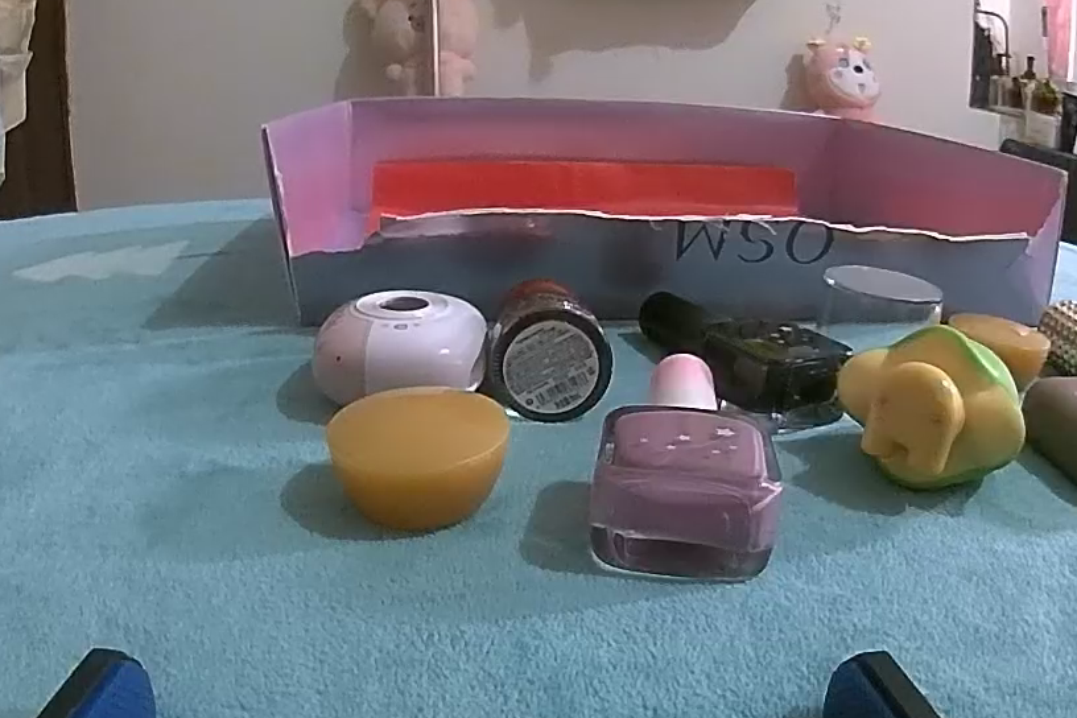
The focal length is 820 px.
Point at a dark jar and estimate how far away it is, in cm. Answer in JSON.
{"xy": [552, 367], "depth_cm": 20.0}
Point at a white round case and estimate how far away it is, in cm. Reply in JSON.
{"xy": [400, 363], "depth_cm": 19.5}
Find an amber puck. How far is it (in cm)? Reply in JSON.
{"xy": [416, 459], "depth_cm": 15.3}
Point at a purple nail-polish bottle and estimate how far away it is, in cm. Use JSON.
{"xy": [686, 489], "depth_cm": 13.9}
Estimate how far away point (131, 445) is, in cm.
19.0
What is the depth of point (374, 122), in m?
0.440
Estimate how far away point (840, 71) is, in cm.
122.7
